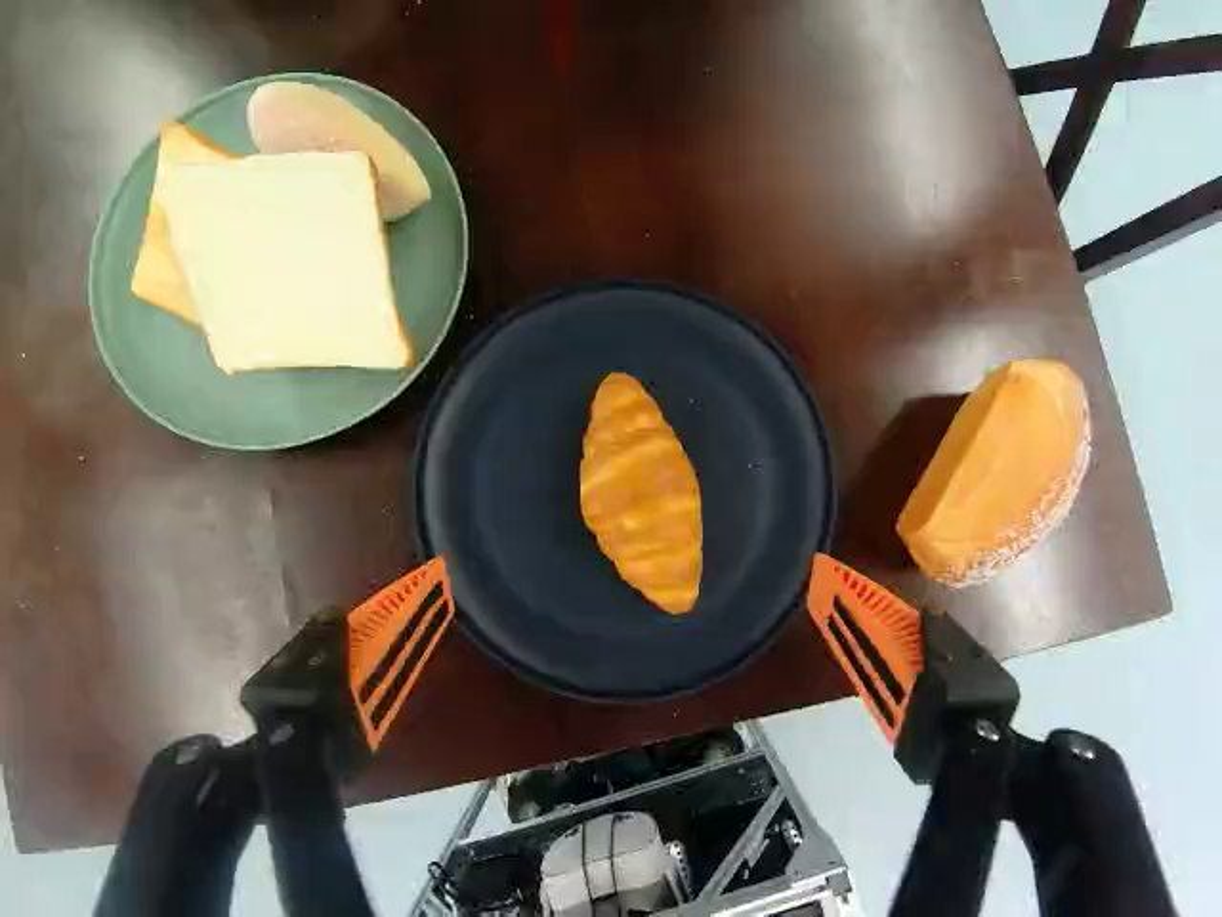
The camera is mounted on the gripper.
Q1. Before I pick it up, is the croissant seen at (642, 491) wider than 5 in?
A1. nope

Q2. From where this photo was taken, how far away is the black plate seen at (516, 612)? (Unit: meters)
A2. 0.280 m

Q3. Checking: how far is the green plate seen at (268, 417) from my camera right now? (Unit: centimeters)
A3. 29.3 cm

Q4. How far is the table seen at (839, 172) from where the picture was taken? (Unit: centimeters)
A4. 30.8 cm

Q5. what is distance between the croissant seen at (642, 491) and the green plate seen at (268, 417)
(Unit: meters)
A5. 0.251 m

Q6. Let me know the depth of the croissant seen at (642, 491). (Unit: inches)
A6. 9.7 in

